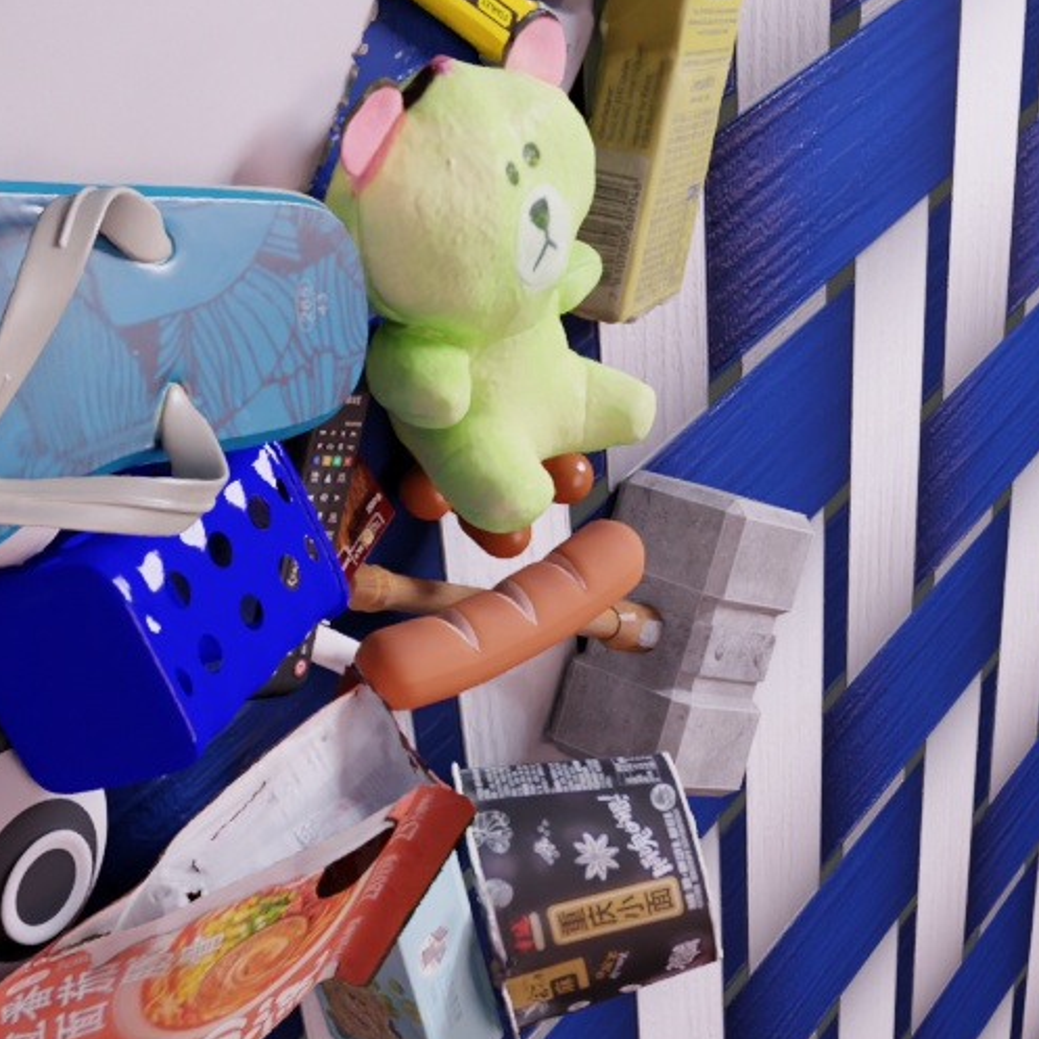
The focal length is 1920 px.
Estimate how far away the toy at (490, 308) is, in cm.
77.0
